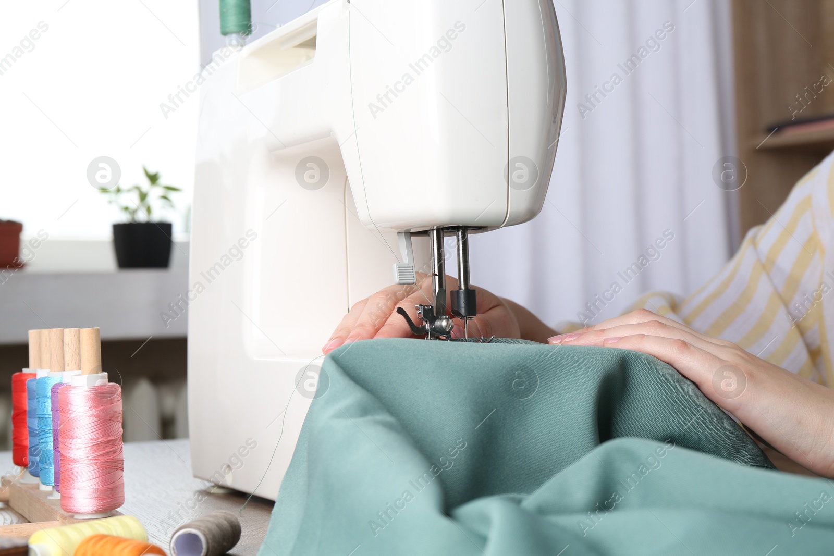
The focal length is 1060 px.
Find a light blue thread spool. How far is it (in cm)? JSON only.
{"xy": [45, 427], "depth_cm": 55.6}
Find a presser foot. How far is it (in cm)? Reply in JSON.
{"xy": [429, 323], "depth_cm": 52.2}
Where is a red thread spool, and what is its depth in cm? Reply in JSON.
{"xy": [20, 419], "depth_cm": 61.5}
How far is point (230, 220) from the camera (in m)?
0.625
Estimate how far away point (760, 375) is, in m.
0.479
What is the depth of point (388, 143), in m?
0.529
